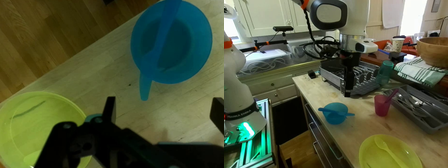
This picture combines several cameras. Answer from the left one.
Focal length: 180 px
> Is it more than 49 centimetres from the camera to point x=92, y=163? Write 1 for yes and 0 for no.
0
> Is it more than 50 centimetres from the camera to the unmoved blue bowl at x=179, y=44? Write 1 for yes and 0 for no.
0
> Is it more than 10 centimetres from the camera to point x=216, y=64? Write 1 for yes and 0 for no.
1
